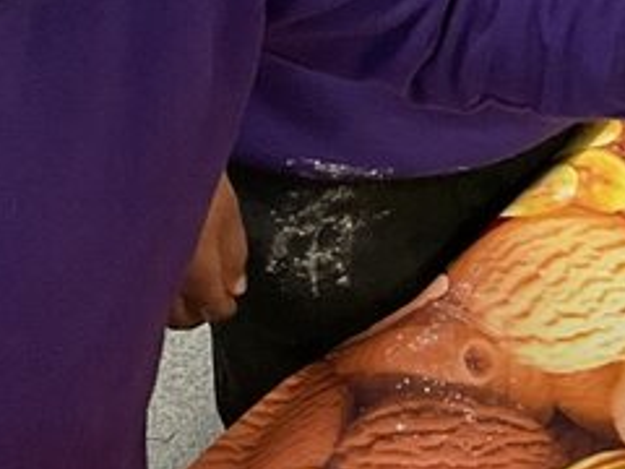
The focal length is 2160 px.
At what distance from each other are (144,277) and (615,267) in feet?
0.64

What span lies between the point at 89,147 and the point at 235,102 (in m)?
0.08

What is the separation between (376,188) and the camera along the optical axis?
2.93 ft

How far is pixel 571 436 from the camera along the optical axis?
2.29 ft

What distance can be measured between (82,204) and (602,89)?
6.9 inches

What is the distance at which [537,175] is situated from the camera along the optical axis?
33.5 inches

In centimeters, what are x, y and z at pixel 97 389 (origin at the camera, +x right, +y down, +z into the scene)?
(-6, 5, 65)

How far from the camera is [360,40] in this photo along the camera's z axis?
0.70m

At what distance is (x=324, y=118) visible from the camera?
2.84 feet

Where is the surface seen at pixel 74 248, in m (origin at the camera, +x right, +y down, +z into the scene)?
(-0.07, 0.00, 0.61)

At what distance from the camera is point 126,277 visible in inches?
25.0

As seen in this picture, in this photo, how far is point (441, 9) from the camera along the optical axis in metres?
0.69

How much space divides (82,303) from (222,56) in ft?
0.30

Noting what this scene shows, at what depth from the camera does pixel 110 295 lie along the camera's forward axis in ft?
2.07

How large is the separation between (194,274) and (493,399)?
0.44 feet

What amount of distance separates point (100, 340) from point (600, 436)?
0.17m

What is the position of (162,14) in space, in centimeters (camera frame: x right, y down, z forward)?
(-4, -6, 62)

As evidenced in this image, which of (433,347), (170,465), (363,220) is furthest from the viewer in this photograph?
(170,465)

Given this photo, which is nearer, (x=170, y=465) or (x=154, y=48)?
(x=154, y=48)

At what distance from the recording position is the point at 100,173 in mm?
609

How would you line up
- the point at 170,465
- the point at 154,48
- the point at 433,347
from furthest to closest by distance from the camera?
the point at 170,465 > the point at 433,347 > the point at 154,48

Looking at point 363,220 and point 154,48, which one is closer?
point 154,48
